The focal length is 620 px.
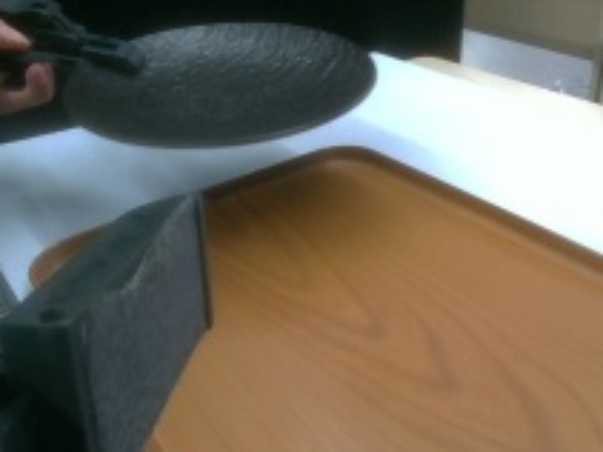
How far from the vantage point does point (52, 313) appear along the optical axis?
0.066m

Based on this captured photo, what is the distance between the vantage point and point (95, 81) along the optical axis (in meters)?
0.483

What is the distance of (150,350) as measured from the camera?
3.13 inches

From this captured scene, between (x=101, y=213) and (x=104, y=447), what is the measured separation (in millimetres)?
446

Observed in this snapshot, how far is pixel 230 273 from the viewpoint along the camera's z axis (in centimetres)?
41.8

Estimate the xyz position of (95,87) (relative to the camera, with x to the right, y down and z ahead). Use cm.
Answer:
(-14.9, -10.3, 47.6)

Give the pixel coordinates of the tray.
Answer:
(430, 324)

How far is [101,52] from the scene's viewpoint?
0.465 m

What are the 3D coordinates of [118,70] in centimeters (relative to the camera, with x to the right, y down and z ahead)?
(-13.2, -11.5, 47.1)

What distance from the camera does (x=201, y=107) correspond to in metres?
0.449

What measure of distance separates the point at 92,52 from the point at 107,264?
430 mm

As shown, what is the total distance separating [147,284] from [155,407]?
1.6cm

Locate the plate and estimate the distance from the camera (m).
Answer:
(215, 81), 0.484 m

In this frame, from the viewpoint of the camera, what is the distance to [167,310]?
84 millimetres

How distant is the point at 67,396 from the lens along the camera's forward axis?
66 mm

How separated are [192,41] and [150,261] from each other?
18.93 inches
